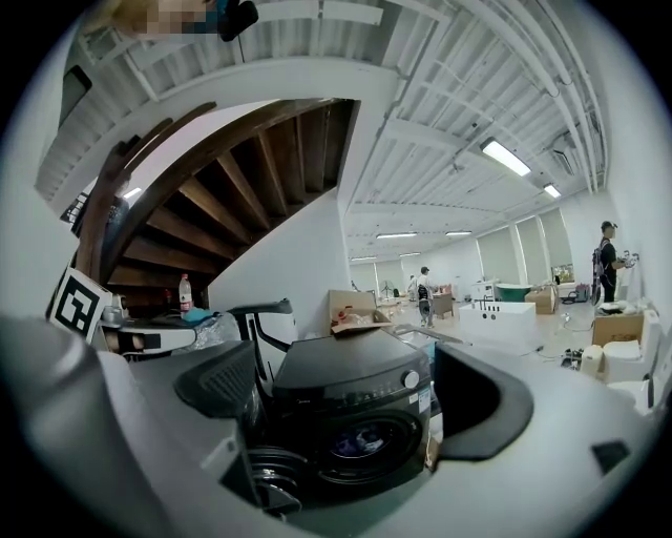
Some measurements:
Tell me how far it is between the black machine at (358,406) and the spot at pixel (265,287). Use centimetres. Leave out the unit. 164
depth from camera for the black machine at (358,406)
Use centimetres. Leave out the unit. 44
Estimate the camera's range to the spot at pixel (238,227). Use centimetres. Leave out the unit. 139
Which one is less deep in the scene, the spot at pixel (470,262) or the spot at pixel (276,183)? spot at pixel (276,183)
